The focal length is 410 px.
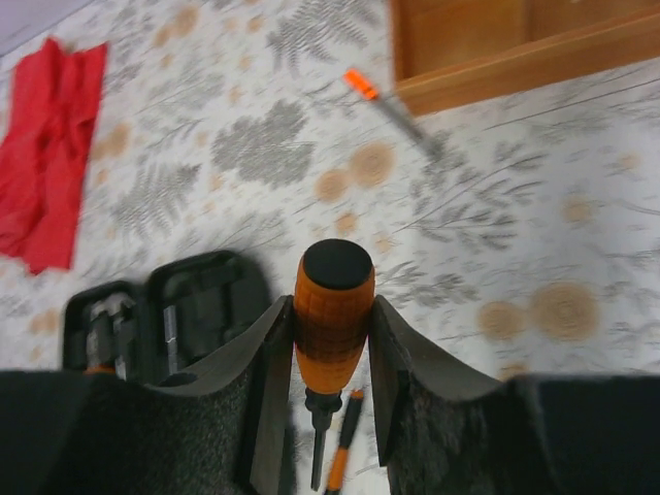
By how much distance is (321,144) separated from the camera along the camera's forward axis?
1.207 ft

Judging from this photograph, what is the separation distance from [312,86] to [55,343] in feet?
1.564

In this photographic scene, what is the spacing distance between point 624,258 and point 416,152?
6.34 inches

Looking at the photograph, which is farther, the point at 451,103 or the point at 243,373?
the point at 451,103

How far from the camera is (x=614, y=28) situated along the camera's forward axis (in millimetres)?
224

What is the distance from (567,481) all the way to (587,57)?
29.9cm

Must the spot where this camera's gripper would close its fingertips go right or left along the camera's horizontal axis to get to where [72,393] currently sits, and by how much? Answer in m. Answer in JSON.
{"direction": "left", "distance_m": 0.021}

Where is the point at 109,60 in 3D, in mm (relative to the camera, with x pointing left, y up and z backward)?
(310, 266, -553)

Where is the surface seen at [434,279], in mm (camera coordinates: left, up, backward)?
(-76, -21, -305)

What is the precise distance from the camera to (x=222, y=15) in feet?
1.487

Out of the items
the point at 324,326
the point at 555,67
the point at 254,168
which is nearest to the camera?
the point at 324,326

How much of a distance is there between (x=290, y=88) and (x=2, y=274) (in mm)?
566

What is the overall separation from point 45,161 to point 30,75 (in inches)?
5.88

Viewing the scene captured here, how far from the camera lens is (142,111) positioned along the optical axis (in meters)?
0.502

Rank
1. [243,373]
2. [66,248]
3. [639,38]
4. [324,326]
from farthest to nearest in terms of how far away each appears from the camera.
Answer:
[66,248]
[639,38]
[324,326]
[243,373]

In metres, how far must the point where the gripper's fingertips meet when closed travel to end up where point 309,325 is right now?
0.020

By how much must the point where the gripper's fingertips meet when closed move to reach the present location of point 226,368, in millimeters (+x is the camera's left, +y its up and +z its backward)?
(21, -4, 70)

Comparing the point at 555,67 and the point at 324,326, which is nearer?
the point at 324,326

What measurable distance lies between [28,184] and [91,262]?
171 mm

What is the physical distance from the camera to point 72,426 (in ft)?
0.102

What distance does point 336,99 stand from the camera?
0.365 metres

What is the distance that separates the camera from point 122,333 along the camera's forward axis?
0.431 meters

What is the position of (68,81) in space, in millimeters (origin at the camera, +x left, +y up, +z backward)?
(373, 240, -562)

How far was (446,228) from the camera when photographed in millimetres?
305

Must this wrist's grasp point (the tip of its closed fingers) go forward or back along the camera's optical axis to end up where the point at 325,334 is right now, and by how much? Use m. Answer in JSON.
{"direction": "back", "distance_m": 0.018}

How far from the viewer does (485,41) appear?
302mm
